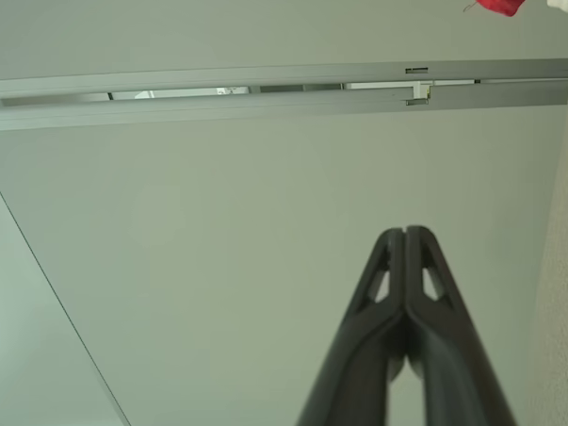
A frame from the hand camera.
Prompt: So how far away from us is the spot at (41, 404) in this picture, in millimetres?
Response: 760

Prompt: distance camera the spot at (266, 210)
Measure in millimetres.
Response: 510

Prompt: From the camera, how far is the spot at (233, 402), in millimetres?
Response: 693

Prompt: From where this photo was taken, how far away is the spot at (63, 303), in millimetres?
Response: 635

Prompt: I want to know how far the spot at (133, 206) is from the camera. Measure in millimetres.
Response: 537

Prompt: Distance of the spot at (183, 190) from the lens, in millimetres?
Response: 515

Prompt: Please report the distance between the lens and the spot at (17, 288). Measure in millimetres.
Response: 639

Prompt: Kindly provide the distance between the spot at (63, 303) and the spot at (133, 206). Measure in millimetres.
Response: 185

